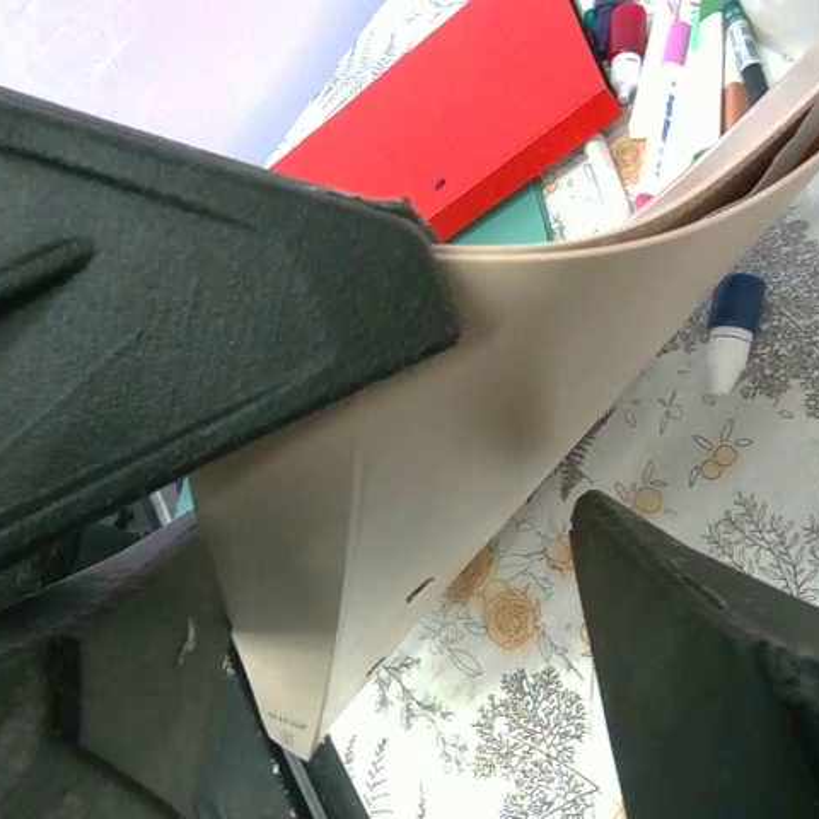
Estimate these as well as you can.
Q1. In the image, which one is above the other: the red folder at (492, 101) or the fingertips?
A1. The red folder at (492, 101).

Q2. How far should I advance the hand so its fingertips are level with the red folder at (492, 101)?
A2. 36.3cm.

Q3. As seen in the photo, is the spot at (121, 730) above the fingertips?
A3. No.

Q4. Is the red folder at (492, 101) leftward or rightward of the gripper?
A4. Right.

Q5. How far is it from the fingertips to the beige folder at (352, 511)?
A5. 5.1cm.

